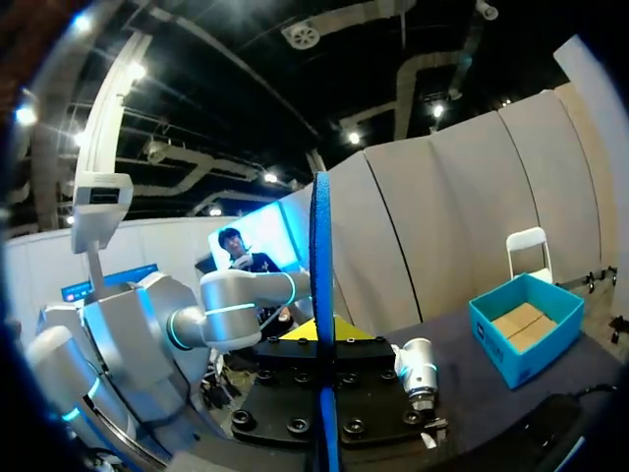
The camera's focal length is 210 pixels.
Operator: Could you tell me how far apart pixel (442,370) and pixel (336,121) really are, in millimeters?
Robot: Around 4839 millimeters, point to point.
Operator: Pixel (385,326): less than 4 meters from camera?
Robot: Yep
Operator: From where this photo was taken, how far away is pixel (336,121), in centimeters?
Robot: It's roughly 415.7 centimeters from the lens.
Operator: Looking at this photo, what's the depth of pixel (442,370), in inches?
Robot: 20.1 inches from the camera.
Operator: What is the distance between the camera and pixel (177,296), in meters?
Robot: 0.507 meters.
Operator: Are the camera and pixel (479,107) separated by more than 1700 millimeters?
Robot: Yep
